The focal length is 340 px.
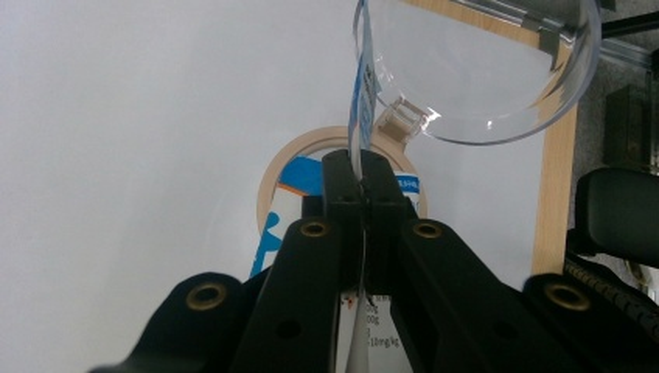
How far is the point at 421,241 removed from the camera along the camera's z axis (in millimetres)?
73

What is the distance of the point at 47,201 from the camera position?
0.720ft

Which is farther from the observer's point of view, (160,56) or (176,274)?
(160,56)

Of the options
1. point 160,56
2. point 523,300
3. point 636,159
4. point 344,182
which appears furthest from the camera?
point 636,159

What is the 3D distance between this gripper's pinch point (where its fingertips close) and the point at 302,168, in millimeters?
49

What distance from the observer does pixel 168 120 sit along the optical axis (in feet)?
0.798

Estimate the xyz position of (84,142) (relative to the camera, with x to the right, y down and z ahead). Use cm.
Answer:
(-16.9, -3.1, 23.1)

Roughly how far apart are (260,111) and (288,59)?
0.050 m

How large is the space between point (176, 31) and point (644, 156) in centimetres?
135.5

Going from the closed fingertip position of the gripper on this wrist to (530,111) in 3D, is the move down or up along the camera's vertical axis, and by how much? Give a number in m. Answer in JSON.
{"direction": "up", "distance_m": 0.031}

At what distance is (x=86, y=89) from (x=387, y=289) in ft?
0.854

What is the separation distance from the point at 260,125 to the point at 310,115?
1.52 inches

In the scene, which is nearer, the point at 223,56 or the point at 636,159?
the point at 223,56

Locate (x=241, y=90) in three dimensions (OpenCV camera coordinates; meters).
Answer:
(-0.067, -0.073, 0.257)

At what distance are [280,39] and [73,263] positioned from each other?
0.710 feet

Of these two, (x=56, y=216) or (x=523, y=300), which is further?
(x=56, y=216)

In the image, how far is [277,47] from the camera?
26.9 cm

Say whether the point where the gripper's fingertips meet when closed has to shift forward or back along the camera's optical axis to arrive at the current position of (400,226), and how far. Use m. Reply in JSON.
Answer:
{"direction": "back", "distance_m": 0.026}

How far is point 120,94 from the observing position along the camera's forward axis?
0.242m

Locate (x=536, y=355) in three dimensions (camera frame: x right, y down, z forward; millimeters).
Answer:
(29, 23, 46)

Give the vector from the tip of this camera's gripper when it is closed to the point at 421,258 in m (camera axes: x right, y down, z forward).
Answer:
(0.009, 0.012, -0.044)

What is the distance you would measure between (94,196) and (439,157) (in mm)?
252

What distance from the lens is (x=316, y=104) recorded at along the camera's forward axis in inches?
10.40

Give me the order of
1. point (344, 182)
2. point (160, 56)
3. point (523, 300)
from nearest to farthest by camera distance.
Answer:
1. point (523, 300)
2. point (344, 182)
3. point (160, 56)

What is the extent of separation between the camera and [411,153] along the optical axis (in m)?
0.268

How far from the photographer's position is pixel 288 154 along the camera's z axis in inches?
6.13

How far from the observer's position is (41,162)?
0.735ft
